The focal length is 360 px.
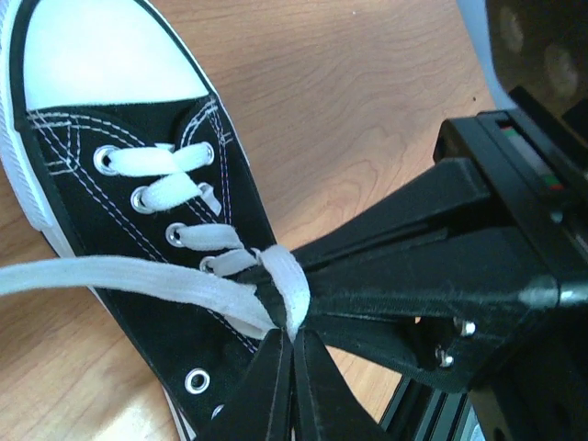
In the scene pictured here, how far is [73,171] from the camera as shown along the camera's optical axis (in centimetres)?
11.3

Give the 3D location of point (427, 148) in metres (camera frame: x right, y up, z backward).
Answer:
(0.135, 0.073, -0.354)

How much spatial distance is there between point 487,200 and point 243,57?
0.170 meters

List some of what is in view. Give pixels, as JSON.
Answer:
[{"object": "white lace", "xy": [111, 277]}]

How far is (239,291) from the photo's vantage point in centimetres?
10.6

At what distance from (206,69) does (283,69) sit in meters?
0.060

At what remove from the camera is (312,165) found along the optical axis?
0.239 m

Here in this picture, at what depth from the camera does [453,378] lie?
0.365 ft

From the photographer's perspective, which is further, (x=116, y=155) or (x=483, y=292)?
(x=116, y=155)

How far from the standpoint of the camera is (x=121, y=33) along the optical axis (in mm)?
127

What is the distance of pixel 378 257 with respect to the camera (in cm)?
9.6

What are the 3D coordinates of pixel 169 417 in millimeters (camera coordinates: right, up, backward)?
(-52, -84, -152)

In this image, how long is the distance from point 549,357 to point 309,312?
62mm

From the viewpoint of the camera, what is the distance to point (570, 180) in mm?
96

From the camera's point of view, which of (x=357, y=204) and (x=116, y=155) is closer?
(x=116, y=155)

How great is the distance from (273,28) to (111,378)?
219 mm

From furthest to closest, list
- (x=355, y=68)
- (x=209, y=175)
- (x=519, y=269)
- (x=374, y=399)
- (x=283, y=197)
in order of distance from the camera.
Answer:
(x=355, y=68) > (x=374, y=399) > (x=283, y=197) > (x=209, y=175) > (x=519, y=269)

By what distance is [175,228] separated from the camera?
0.126 meters
